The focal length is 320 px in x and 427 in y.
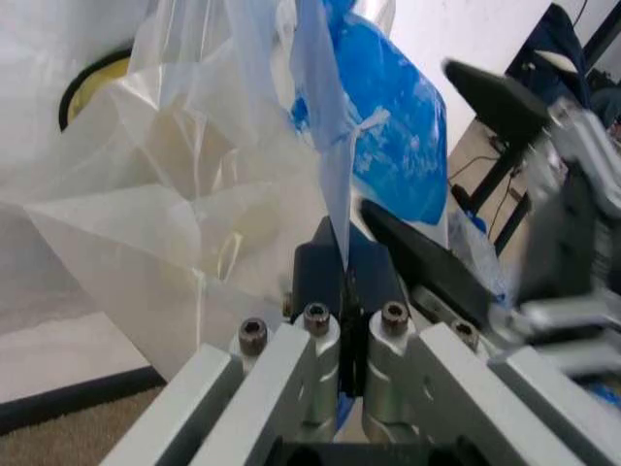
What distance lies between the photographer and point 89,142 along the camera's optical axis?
0.742 feet

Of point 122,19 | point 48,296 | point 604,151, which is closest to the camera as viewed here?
point 604,151

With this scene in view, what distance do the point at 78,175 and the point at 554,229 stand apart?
30.8 centimetres

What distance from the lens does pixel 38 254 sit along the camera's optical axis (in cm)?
25.7

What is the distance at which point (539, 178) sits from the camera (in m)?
0.179

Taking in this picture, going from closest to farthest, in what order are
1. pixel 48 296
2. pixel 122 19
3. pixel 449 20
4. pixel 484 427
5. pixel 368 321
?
pixel 484 427
pixel 368 321
pixel 122 19
pixel 48 296
pixel 449 20

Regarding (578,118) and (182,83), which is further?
(182,83)

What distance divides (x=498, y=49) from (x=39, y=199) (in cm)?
56.5

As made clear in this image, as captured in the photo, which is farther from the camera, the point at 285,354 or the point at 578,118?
the point at 578,118

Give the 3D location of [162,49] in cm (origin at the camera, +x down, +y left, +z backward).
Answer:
(-9.6, 10.1, -21.7)

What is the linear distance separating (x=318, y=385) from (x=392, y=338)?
0.074 ft

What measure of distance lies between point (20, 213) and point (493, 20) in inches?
21.14

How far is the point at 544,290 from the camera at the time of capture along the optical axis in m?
0.147

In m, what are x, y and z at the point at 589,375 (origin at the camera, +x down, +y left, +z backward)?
(0.044, -0.117, -0.131)

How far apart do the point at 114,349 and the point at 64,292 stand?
5.46 inches

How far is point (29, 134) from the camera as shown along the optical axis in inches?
8.22

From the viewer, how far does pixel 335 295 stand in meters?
0.100

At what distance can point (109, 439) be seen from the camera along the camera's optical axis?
0.469 meters

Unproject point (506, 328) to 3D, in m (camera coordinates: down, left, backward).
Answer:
(0.032, -0.092, -0.145)

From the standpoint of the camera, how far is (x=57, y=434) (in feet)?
1.452

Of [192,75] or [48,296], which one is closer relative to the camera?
[192,75]

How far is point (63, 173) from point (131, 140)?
0.053m

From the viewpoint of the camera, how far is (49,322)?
0.313 m
